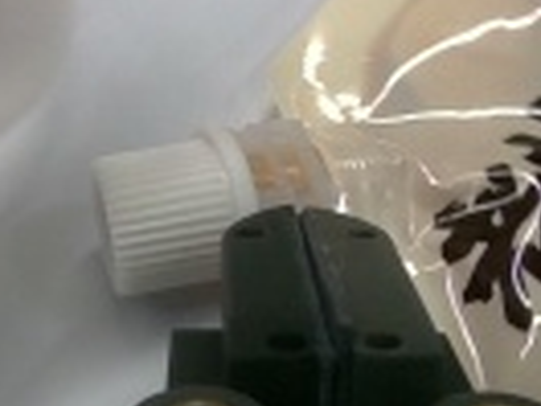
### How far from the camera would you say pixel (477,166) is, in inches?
Roughly 4 in.

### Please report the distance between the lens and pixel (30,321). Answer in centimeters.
Roughly 11 cm.

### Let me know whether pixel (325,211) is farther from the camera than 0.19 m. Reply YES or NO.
NO.

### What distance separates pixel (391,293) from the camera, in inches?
Roughly 3 in.

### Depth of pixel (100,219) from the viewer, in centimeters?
Roughly 12 cm.

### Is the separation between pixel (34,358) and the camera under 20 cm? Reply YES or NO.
YES.

